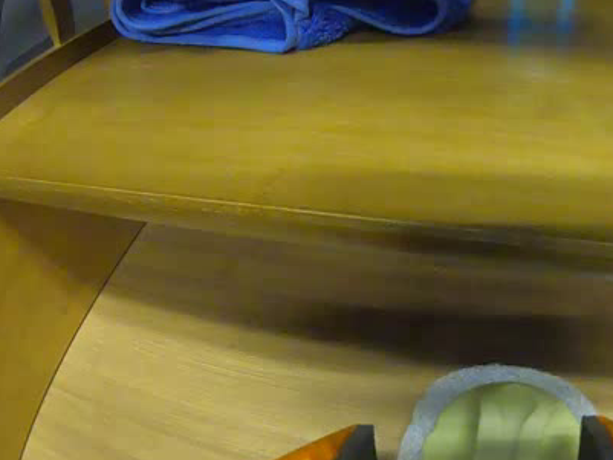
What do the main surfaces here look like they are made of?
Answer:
Yellowish-brown wood
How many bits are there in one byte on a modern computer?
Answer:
Eight bits
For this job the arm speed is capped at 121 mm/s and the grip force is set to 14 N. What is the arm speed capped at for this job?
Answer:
The arm speed is capped at 121 mm/s.
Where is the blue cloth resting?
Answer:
The blue cloth is on top of the upper wooden surface.
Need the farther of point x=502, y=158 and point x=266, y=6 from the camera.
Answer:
point x=266, y=6
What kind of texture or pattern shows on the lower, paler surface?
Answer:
Fine wood grain
